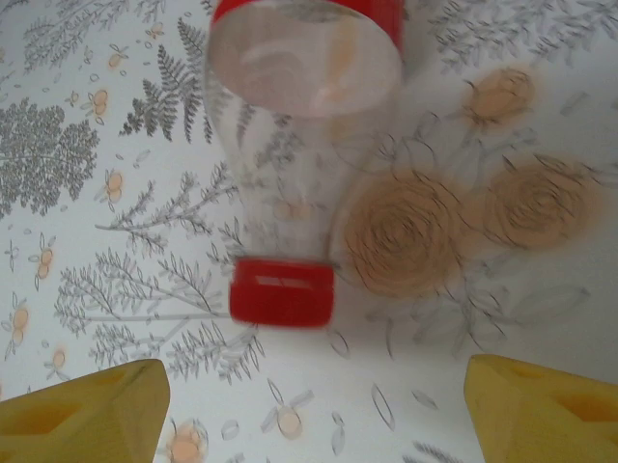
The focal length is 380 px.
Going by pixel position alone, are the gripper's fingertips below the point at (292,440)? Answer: no
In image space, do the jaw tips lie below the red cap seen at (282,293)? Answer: yes
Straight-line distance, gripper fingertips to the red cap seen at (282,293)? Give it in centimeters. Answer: 2 cm
